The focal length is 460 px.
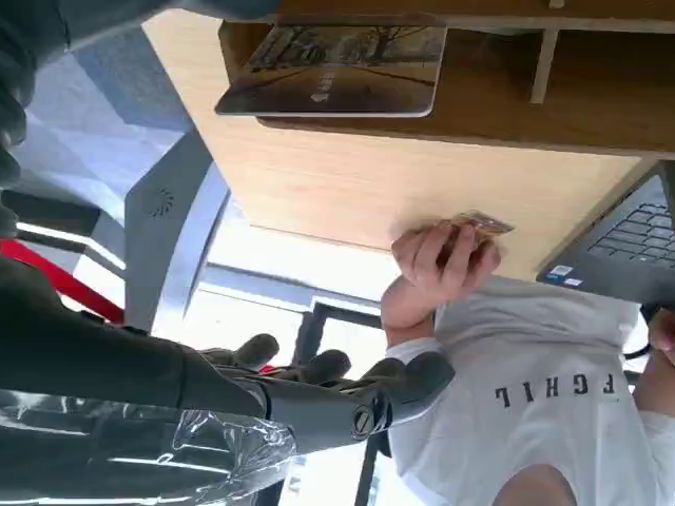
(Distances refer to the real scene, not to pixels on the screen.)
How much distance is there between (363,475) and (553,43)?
12.487 feet

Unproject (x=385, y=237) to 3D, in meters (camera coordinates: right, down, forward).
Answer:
(0.060, -0.019, 0.578)

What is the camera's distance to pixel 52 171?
2.652m

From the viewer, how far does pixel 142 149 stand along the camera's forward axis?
2135mm

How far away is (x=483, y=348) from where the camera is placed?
30.17 inches

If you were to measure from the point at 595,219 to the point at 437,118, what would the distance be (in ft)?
1.114

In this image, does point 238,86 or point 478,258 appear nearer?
point 238,86

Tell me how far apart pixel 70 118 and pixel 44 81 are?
0.776 feet

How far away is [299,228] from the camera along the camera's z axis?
61.7 cm

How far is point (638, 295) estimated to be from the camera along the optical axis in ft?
1.747

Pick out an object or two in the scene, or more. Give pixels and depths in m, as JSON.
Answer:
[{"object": "card", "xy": [334, 69], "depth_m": 0.121}]

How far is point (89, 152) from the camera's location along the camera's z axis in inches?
90.13

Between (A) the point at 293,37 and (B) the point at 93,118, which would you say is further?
(B) the point at 93,118

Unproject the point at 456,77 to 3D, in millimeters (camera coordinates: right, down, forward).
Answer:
(40, -60, 156)

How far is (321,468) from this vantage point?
3495mm

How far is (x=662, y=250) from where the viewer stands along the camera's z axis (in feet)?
1.396

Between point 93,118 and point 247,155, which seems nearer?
point 247,155

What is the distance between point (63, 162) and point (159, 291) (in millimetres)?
1771
